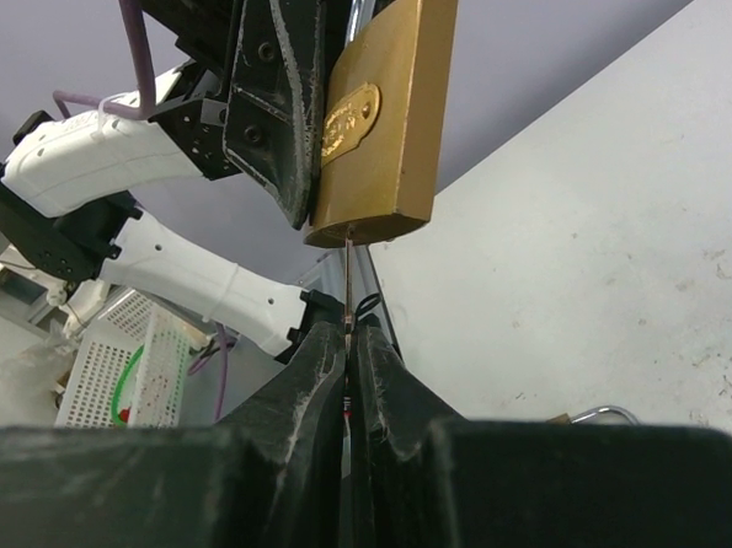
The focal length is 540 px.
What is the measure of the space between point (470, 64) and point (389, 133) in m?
0.677

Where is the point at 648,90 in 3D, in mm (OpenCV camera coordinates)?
(343, -223, 646)

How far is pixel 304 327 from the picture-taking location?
1.825 ft

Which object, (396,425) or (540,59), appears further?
(540,59)

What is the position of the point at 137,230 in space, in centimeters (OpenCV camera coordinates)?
(-21.2, -4.0, 49.1)

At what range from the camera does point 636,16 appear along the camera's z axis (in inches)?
28.33

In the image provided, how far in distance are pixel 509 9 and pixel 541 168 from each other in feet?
0.697

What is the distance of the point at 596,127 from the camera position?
26.25 inches

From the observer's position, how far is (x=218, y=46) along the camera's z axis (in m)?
0.277

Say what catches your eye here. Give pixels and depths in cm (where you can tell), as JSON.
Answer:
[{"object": "thin key", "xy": [347, 283]}, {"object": "padlock", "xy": [381, 124], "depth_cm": 11.8}]

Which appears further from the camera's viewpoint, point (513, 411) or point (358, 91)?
point (513, 411)

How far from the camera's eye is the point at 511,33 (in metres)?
0.709

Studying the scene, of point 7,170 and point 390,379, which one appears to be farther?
point 7,170

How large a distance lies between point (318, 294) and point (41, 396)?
2.483 meters

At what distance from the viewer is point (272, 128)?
194 mm

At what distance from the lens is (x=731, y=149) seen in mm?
529

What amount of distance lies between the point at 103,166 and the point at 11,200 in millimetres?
102

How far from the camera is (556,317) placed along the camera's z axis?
54.8 cm
